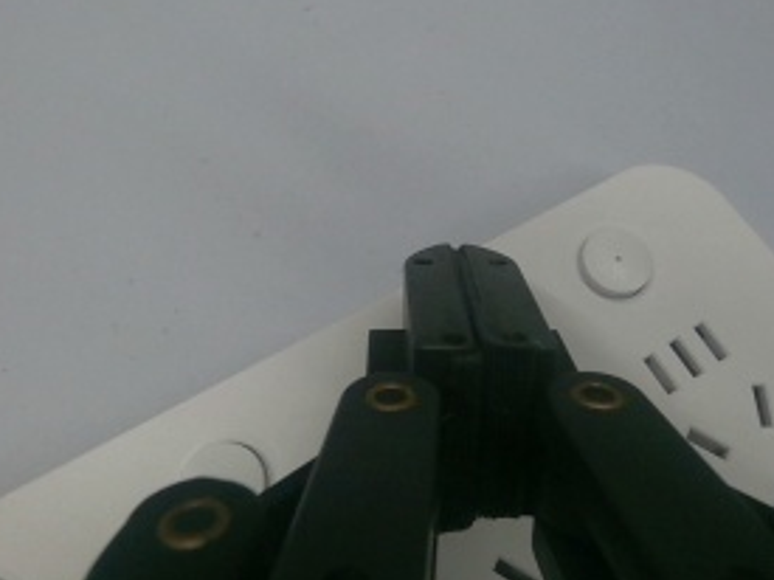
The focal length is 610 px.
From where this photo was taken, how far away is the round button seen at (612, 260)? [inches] Estimated at 4.8 in.
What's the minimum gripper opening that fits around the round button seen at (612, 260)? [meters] Around 0.015 m, I'd say.
